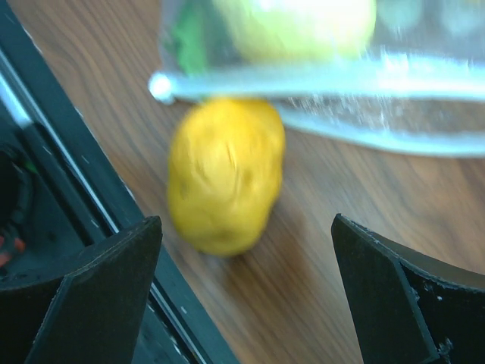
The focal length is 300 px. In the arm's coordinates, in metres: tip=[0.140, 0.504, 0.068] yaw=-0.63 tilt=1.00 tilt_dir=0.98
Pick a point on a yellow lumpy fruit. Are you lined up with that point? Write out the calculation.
Yellow lumpy fruit: at (223, 174)
Spot straight below the gripper: (245, 222)
Error right in the picture ≈ -0.009 m
Error up in the picture ≈ 0.023 m
Picture right, in the arm's axes = (cos(yaw), sin(yaw)) = (cos(-0.63), sin(-0.63)) = (0.808, -0.589)
Picture up, in the arm's axes = (-sin(yaw), cos(yaw)) = (0.589, 0.808)
Move = error right * picture right + error up * picture up = -0.009 * (0.808, -0.589) + 0.023 * (0.589, 0.808) = (0.006, 0.024) m
New position = tip + move = (0.140, 0.504) + (0.006, 0.024) = (0.146, 0.528) m
Length of the move = sqrt(0.006^2 + 0.024^2) = 0.025 m
Lined up (within 0.02 m)? 0.025 >= 0.02, so no
